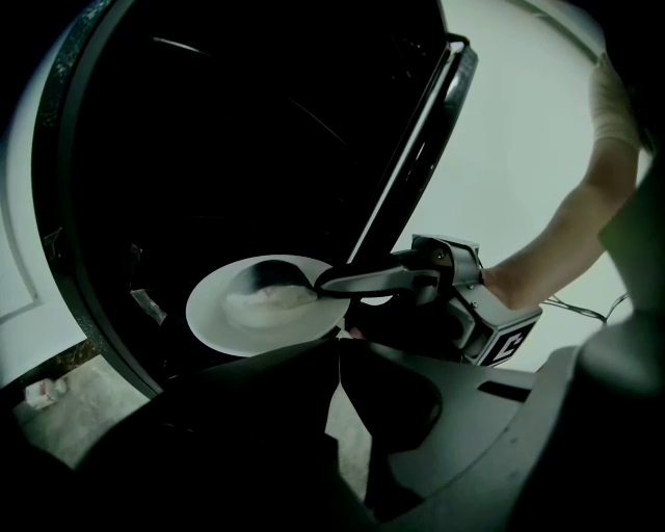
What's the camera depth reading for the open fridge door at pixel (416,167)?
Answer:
21.9 cm
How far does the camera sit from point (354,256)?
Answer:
30.2 cm
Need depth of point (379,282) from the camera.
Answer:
12.4 cm
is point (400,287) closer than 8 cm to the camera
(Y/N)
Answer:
N
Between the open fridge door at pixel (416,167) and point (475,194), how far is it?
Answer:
29.8 cm
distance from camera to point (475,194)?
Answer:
34.0 cm
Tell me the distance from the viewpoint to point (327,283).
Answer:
12.5 cm
